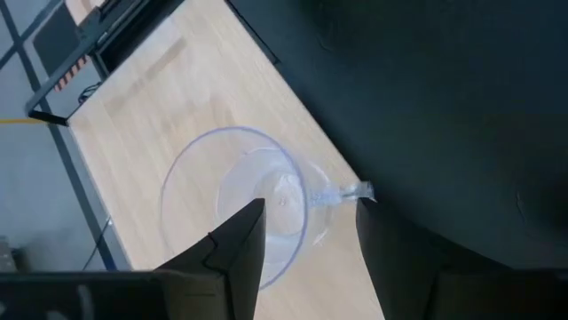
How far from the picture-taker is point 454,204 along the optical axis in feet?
0.982

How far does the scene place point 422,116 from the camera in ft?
1.043

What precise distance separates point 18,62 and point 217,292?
2700 mm

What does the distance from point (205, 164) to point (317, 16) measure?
0.840 ft

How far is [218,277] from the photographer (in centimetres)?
5.4

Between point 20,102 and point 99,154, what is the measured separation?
89.52 inches

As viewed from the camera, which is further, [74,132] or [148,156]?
[74,132]

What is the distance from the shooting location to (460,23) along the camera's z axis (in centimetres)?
31.2

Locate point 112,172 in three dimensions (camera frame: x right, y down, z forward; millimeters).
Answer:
(-166, 8, 272)

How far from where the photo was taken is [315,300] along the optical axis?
19.7 cm

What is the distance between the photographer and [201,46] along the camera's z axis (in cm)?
25.0

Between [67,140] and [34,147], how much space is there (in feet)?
0.998

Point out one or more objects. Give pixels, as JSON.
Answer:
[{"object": "cup", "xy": [238, 200]}]

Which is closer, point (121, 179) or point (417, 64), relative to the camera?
point (121, 179)

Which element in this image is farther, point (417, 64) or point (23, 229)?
point (23, 229)

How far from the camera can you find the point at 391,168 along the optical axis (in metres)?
0.324

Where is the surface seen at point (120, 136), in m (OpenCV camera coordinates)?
(-0.159, -0.026, 0.273)

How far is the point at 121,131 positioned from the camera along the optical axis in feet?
0.899
